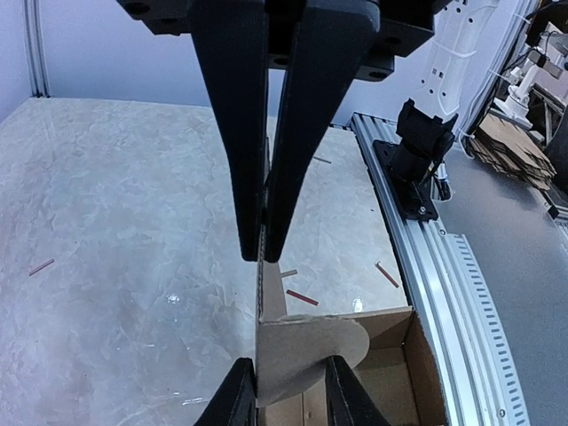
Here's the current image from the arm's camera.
closer to camera (pixel (390, 295) vs pixel (289, 89)): pixel (289, 89)
which nearer pixel (523, 179) vs pixel (546, 303): pixel (546, 303)
pixel (211, 28) distance from viewpoint (mm): 63
pixel (411, 256) to pixel (546, 303) dist (mm): 283
